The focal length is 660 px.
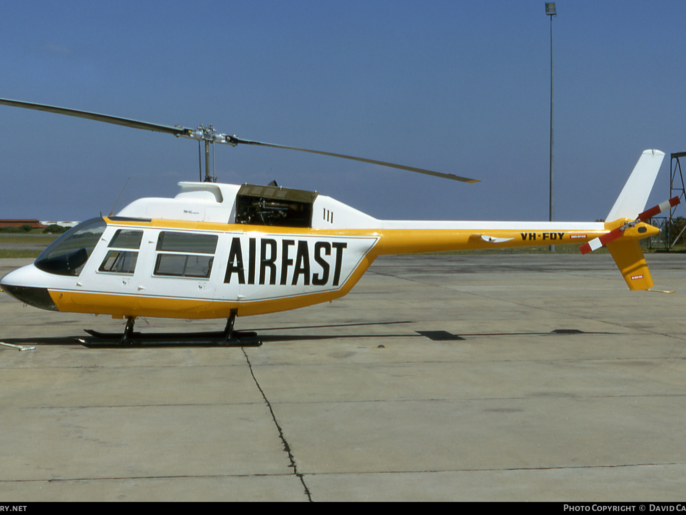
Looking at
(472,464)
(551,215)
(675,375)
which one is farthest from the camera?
(551,215)

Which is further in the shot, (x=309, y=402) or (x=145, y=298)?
(x=145, y=298)

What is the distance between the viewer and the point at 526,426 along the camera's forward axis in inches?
257

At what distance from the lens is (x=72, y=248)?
34.8 feet

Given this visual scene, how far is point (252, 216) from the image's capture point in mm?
11261

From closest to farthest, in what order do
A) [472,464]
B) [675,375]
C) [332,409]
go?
[472,464] → [332,409] → [675,375]

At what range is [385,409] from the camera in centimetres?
714

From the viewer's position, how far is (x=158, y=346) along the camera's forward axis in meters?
10.9

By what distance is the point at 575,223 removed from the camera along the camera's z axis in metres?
12.5

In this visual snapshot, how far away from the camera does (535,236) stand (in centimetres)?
1246

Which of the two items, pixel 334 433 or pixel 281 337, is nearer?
pixel 334 433

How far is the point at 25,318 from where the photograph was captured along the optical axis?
14577 millimetres

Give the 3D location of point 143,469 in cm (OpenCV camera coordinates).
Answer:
(-159, 169, 526)

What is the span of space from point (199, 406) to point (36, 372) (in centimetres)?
306

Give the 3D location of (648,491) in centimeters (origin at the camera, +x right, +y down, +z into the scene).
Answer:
(222, 170, 485)

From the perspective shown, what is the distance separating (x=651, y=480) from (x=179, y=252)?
25.3 feet

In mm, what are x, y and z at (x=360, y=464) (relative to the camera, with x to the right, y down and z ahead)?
(145, 1687, 5424)

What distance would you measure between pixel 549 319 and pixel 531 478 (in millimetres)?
9926

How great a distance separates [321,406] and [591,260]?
3421 centimetres

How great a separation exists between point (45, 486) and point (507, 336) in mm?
9118

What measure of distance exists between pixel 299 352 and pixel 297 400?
3145 mm

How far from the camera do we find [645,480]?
5.07 meters

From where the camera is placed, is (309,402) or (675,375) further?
(675,375)
